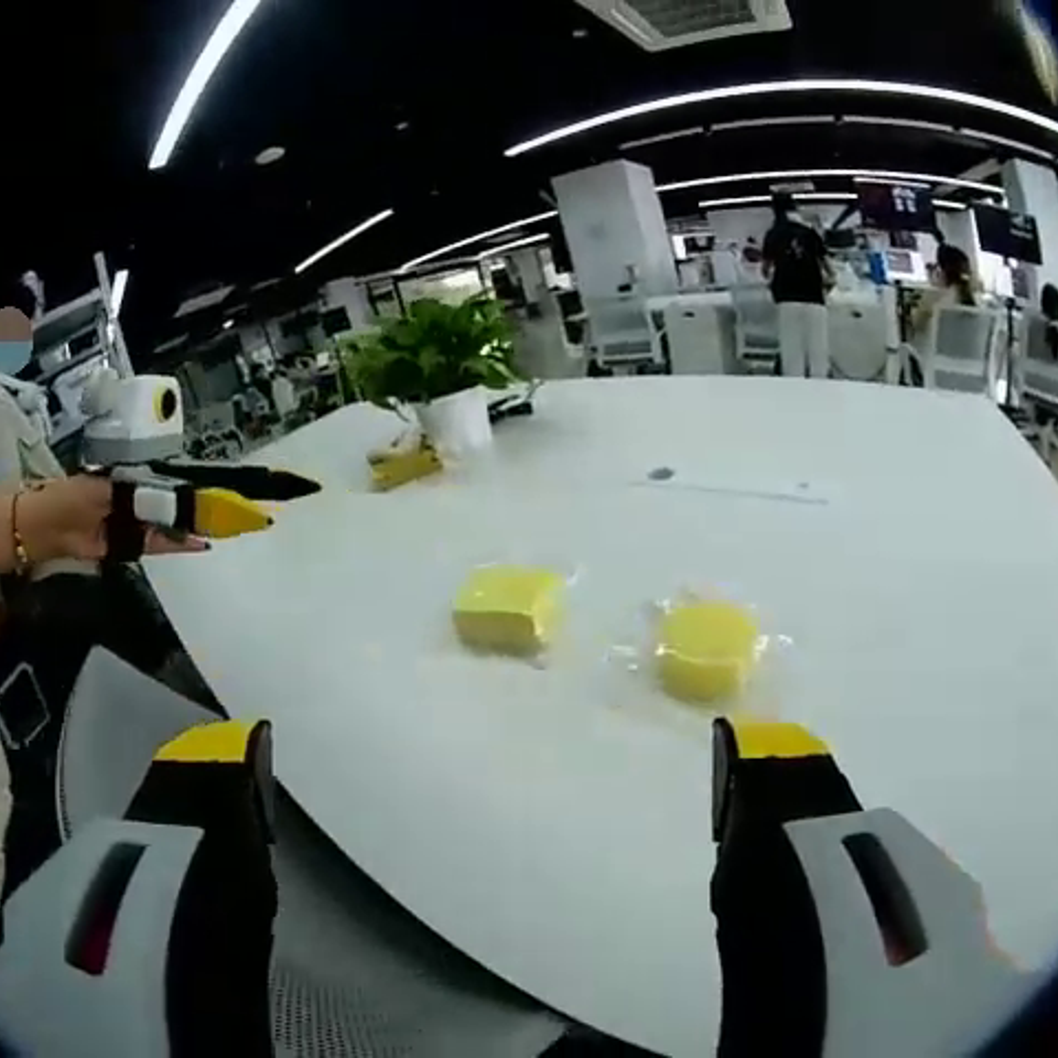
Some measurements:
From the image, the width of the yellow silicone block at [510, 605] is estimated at 93 millimeters.
